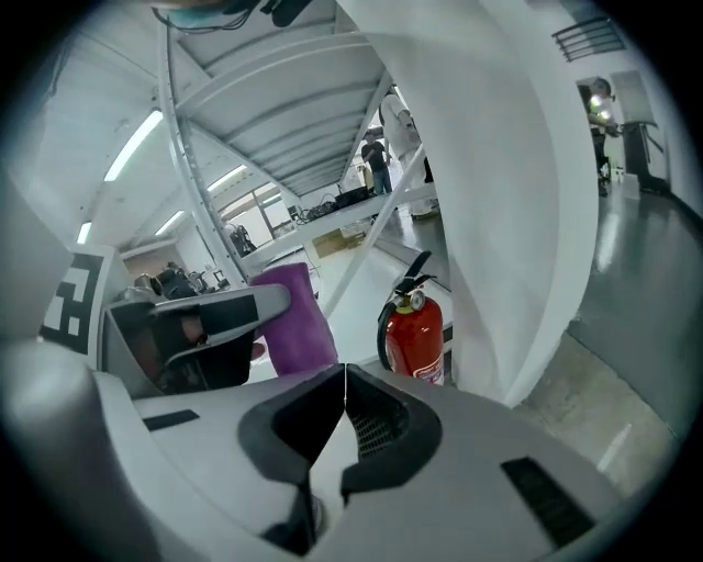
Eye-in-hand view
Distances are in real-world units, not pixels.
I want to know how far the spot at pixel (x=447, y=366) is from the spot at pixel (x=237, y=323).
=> 620 mm.
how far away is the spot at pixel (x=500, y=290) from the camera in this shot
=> 204 mm.
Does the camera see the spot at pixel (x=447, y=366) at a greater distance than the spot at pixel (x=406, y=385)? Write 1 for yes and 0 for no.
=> 1
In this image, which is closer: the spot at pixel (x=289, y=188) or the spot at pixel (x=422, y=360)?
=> The spot at pixel (x=422, y=360).
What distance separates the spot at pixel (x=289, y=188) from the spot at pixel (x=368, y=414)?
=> 1676 mm.
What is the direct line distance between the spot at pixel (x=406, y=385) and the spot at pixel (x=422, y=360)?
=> 259 mm.
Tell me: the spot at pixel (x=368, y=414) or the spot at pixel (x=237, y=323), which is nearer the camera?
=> The spot at pixel (x=368, y=414).
